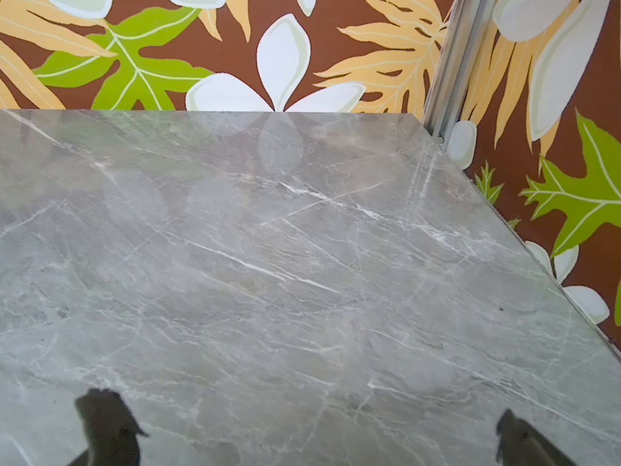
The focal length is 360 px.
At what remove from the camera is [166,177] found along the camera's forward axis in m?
0.34

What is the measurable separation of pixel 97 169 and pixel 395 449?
1.086 ft

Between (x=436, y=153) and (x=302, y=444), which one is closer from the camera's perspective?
(x=302, y=444)

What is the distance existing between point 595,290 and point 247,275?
29.8 centimetres

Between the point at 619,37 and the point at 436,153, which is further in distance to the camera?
the point at 436,153

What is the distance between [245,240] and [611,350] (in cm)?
26.8

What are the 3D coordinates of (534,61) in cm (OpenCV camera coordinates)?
(22.7, -16.2, 36.4)

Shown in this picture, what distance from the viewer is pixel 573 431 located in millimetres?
200

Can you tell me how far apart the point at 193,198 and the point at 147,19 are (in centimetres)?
20.9

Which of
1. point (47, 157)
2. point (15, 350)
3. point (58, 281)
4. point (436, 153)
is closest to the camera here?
point (15, 350)

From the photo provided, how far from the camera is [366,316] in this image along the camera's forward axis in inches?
9.67

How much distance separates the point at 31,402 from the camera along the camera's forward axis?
0.624 feet

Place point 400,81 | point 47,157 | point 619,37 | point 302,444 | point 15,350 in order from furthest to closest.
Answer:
point 400,81, point 47,157, point 619,37, point 15,350, point 302,444

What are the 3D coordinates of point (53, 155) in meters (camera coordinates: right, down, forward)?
(-0.246, -0.069, 0.354)

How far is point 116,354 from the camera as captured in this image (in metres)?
0.21

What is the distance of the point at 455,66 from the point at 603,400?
38.0 centimetres

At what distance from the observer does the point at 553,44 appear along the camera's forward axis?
341 mm

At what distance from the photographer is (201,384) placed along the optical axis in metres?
0.20

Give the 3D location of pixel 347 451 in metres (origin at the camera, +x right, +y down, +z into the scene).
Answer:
(0.019, 0.104, 0.185)

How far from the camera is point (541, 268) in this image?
295 millimetres

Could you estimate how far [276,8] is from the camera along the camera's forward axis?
1.337ft

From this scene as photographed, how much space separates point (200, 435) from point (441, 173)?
32.5 centimetres

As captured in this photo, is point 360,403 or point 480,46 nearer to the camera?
point 360,403
